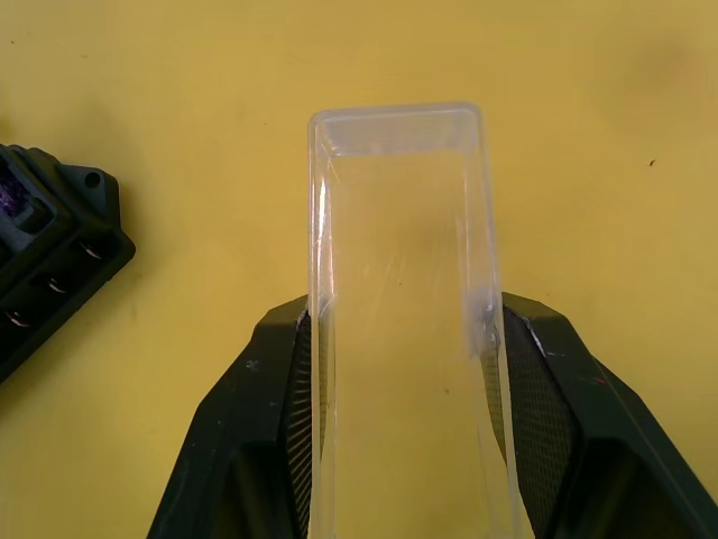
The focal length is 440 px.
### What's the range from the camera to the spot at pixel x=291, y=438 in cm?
6.2

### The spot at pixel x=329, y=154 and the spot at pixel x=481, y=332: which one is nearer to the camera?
spot at pixel x=481, y=332

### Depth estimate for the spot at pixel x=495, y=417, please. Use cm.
8.4

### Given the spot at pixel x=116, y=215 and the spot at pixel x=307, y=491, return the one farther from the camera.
spot at pixel x=116, y=215

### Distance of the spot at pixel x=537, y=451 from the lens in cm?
6.9

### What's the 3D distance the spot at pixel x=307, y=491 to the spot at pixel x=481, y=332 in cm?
4.1

